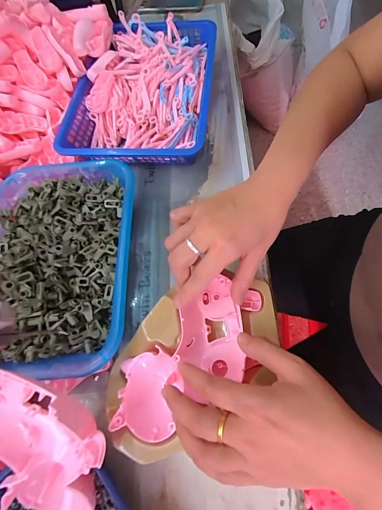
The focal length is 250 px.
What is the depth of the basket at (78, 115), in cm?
41.3
